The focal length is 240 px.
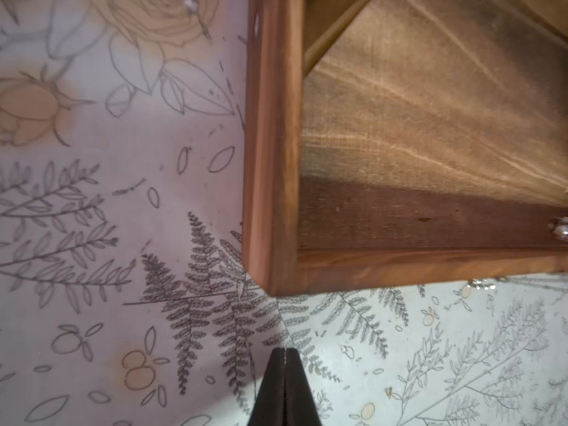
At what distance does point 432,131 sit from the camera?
0.121m

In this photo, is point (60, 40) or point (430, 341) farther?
point (430, 341)

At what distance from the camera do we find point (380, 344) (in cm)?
12.0

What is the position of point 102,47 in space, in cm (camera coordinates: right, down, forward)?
(-5.8, -5.0, 8.0)

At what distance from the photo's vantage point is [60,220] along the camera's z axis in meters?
0.077

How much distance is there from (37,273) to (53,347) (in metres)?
0.023

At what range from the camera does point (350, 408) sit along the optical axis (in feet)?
0.374

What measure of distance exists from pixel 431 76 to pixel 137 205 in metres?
0.144

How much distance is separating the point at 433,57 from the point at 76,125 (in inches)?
6.08

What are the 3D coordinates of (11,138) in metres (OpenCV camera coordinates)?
(-0.080, -0.020, 0.073)

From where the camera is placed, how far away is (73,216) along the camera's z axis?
0.256ft

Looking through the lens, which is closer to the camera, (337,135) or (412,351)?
(337,135)

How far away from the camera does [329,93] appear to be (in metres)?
0.101

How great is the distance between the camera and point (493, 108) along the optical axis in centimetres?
13.6

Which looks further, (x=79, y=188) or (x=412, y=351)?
(x=412, y=351)

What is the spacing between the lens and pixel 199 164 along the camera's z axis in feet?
0.295

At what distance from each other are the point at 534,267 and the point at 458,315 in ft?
0.187

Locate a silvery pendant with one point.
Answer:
[567, 230]
